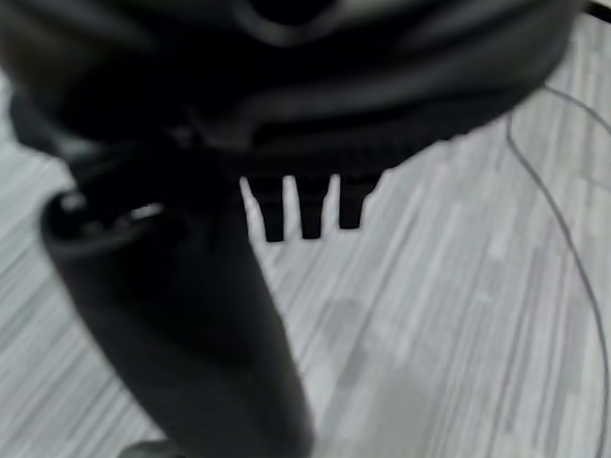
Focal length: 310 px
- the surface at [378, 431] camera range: 49.5 cm
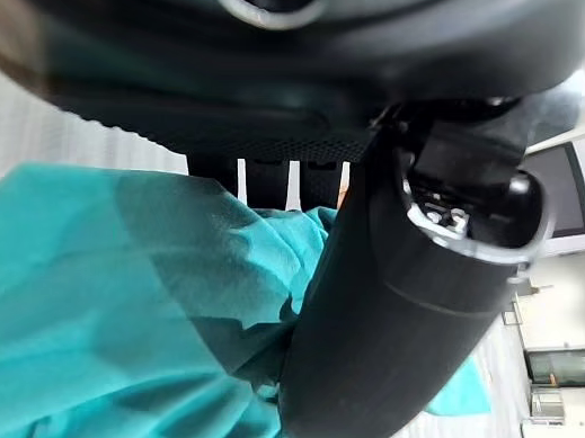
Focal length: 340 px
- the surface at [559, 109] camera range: 5.9 cm
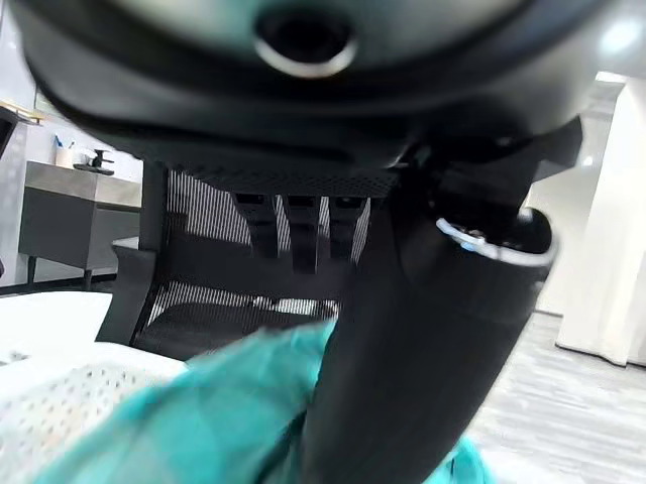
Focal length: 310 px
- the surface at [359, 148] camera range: 6.0 cm
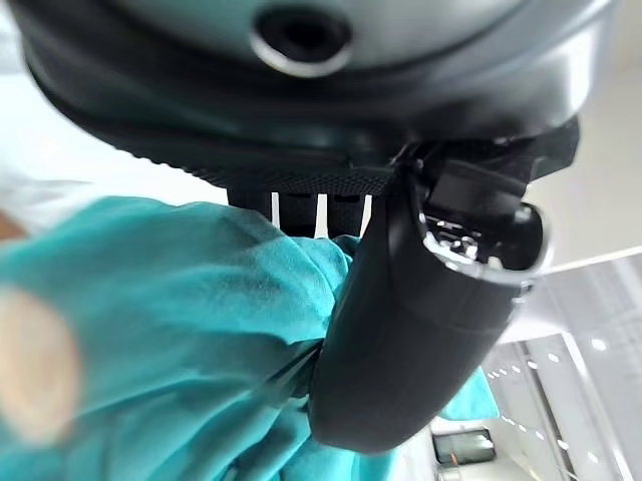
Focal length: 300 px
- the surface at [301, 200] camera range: 12.4 cm
